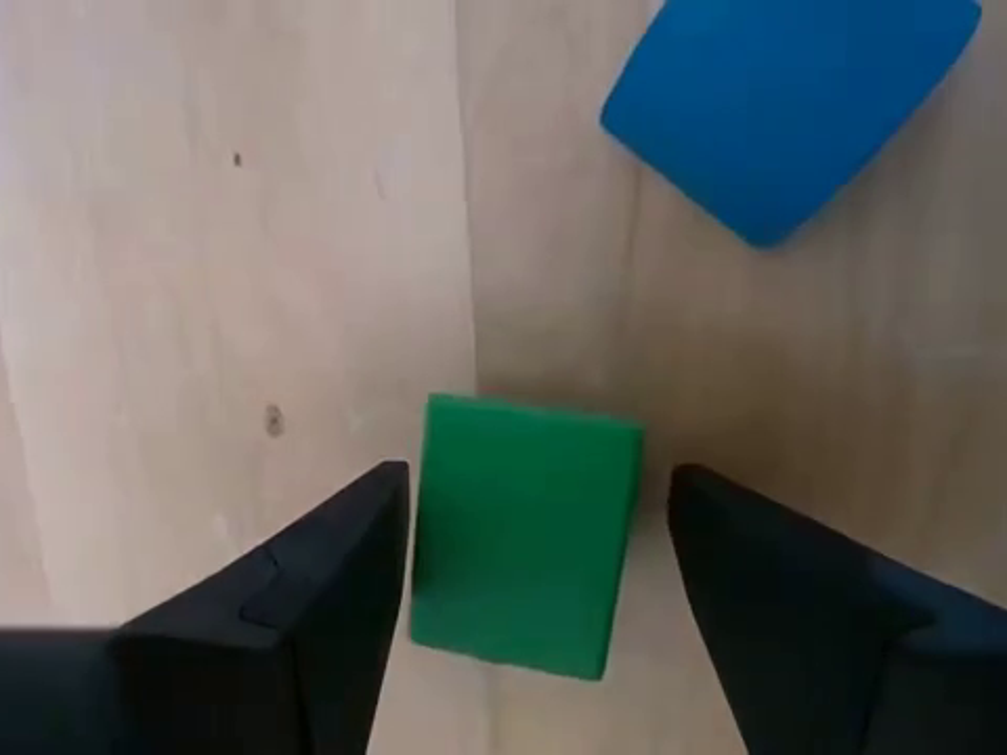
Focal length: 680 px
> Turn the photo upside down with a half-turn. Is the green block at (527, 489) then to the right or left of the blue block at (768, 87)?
right
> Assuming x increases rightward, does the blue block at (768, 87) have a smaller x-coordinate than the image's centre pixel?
no
